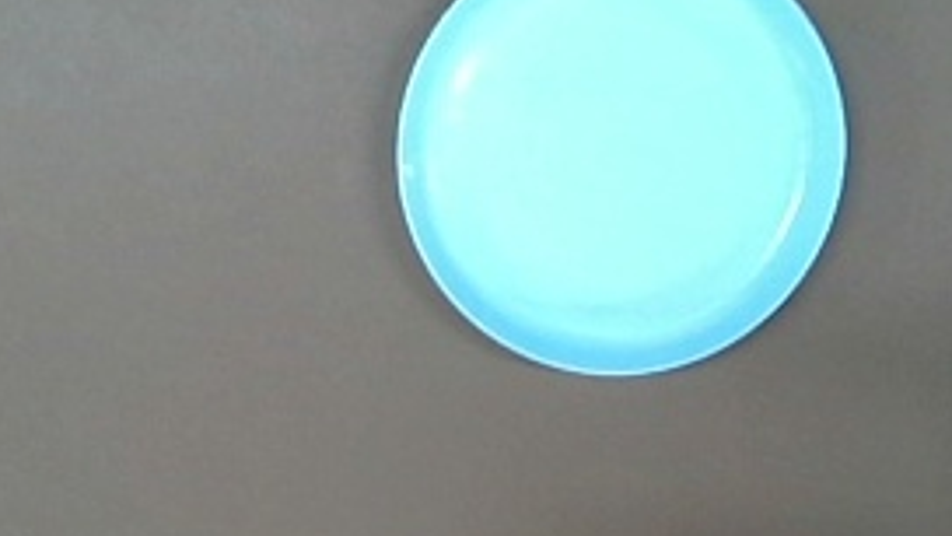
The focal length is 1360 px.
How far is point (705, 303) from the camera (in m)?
0.586
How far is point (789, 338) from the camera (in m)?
0.595
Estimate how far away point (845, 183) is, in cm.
57.9
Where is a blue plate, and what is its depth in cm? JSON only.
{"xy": [624, 120], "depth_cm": 57.5}
